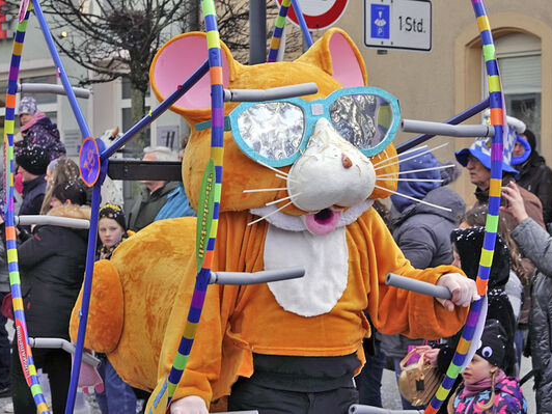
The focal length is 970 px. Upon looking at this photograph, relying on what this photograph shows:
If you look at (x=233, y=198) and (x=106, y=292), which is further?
(x=106, y=292)

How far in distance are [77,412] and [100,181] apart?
3290 millimetres

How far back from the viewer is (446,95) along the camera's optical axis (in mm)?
11284

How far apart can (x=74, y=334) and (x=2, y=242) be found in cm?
375

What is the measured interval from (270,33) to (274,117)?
8.22 m

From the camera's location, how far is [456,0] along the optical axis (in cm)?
1110

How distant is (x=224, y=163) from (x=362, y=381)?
3.02 m

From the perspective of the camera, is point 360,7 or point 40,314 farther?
point 360,7

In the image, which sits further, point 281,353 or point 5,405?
point 5,405

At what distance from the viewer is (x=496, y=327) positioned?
3921mm

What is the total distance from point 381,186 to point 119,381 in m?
2.32

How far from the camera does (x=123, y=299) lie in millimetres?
3458

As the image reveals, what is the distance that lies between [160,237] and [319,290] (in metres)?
0.82

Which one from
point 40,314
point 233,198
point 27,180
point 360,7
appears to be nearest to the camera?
point 233,198

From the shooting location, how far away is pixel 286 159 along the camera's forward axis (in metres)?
2.86

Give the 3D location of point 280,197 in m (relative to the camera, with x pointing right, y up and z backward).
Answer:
(0.01, 0.03, -2.92)

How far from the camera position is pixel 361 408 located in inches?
115

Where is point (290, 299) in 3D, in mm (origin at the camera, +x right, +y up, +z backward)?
(42, -279, -2926)

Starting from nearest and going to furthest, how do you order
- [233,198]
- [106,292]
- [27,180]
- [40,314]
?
[233,198] < [106,292] < [40,314] < [27,180]

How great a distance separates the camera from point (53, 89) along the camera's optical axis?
3.87 meters

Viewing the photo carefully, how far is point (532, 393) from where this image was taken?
6.43 meters

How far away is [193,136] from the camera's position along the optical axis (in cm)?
308

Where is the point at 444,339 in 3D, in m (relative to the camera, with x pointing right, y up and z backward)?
(0.75, -0.59, -4.33)
